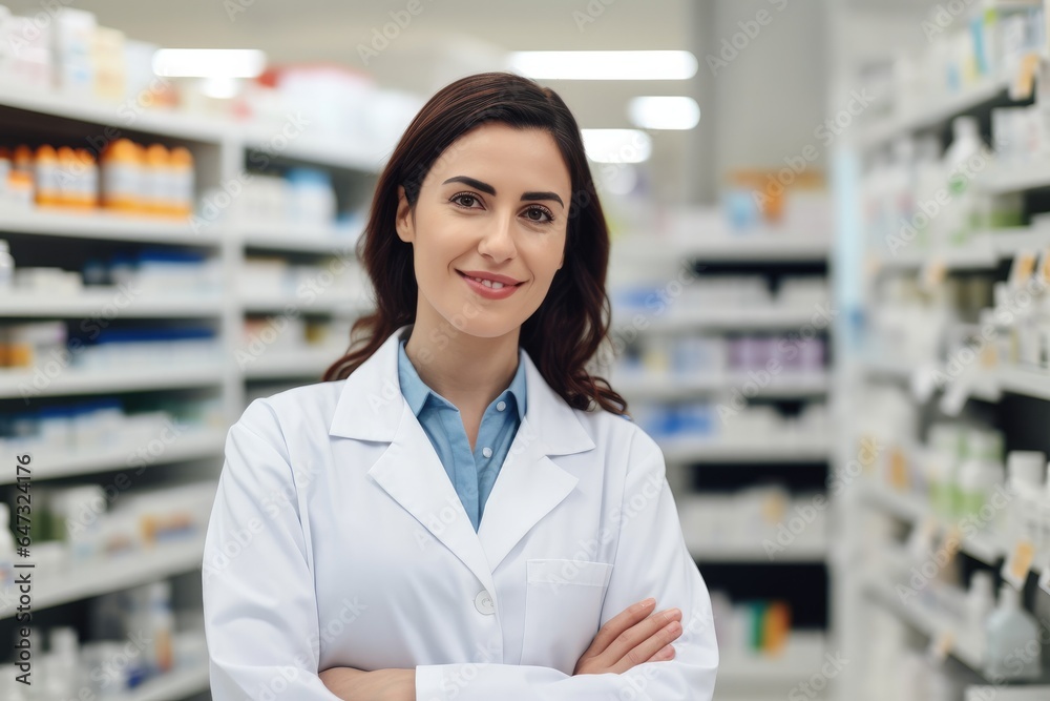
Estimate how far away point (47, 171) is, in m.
3.11
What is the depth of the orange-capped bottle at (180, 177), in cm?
371.5
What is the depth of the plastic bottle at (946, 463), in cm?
327.7
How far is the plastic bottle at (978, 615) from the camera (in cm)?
294.3
